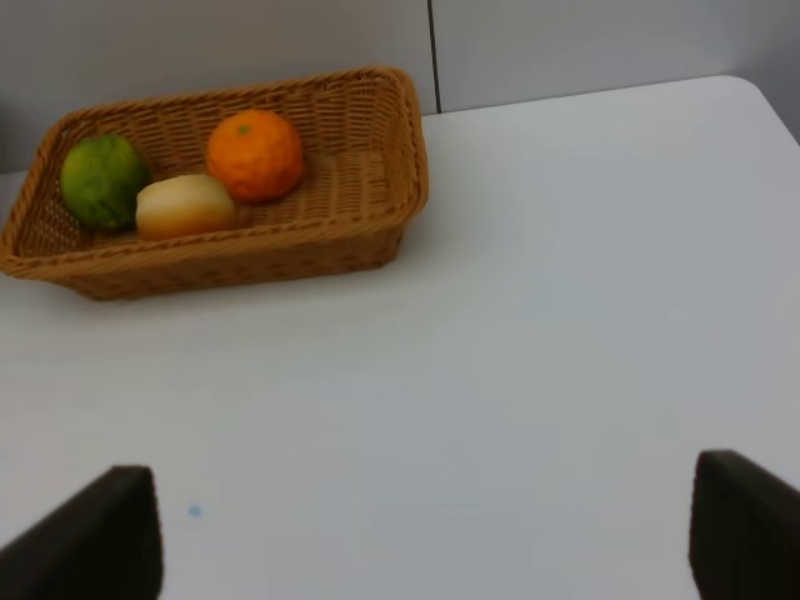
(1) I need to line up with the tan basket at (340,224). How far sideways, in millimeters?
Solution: That's 41 millimeters to the left.
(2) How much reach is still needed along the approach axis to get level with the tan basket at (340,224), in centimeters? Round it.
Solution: 37 centimeters in the pointing direction.
